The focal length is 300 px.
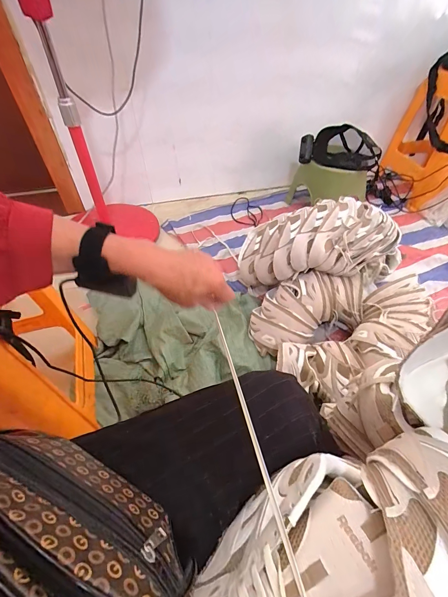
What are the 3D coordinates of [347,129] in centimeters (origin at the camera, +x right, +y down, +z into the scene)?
(47.6, -65.2, 114.1)

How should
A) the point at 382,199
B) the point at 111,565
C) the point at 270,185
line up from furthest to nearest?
the point at 270,185 > the point at 382,199 > the point at 111,565

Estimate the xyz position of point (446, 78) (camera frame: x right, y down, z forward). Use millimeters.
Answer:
(849, -837, 1130)

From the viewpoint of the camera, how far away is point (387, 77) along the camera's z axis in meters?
1.161

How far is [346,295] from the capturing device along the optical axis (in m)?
0.838

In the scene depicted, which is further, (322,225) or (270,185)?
(270,185)

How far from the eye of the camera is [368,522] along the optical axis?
244 mm

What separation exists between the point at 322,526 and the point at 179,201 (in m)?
1.642

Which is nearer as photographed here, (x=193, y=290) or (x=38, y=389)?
(x=193, y=290)

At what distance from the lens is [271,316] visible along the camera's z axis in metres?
0.822

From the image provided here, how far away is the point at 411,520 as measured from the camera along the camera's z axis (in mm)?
223

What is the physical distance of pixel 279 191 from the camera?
1.530 meters

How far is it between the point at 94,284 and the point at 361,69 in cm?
134.2

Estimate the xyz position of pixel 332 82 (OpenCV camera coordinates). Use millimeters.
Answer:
(416, -831, 1139)

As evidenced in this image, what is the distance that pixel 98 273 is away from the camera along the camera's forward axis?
0.360 metres

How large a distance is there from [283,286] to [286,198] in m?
0.821

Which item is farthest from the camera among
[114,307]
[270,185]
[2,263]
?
[270,185]

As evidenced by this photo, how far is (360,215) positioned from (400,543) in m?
0.728

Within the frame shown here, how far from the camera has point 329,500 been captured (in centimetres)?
26.5

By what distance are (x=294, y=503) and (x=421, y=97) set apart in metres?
1.670

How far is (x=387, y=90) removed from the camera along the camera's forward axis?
1.191 m

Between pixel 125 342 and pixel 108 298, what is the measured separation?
0.787 feet

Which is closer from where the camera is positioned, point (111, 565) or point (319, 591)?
point (111, 565)
